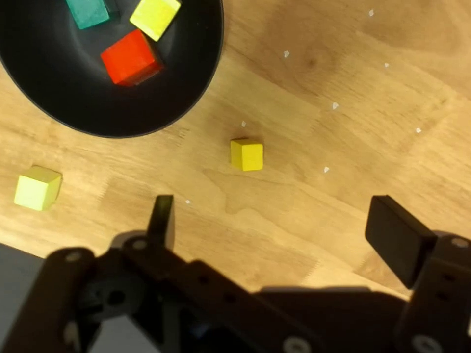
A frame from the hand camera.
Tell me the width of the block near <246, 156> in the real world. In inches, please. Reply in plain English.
The breadth of the block near <246, 156> is about 1.3 inches.
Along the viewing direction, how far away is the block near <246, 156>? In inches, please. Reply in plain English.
The image puts the block near <246, 156> at a depth of 14.1 inches.
